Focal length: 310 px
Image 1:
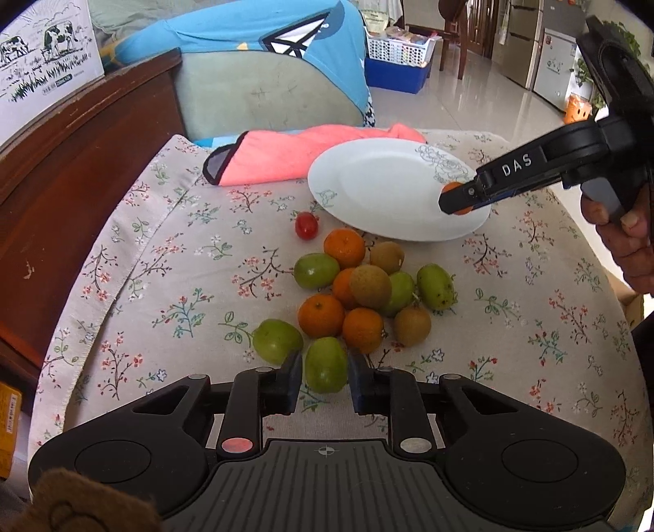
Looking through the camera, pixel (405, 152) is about 0.36 metres away.
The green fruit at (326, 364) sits 0.14 metres from the camera.
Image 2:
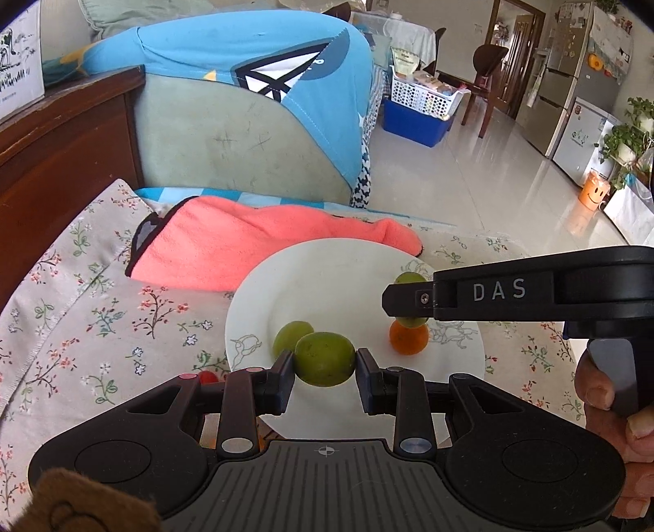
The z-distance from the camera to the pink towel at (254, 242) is 0.27 metres.
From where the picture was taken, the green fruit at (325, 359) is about 0.14 metres away.
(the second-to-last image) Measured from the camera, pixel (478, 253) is 0.26 metres away.
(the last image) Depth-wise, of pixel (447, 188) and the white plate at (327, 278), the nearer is the white plate at (327, 278).
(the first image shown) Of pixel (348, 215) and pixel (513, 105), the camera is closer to pixel (348, 215).
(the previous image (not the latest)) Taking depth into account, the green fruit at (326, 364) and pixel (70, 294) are 0.25 metres apart.
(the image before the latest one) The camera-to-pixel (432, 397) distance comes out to 0.09 metres.
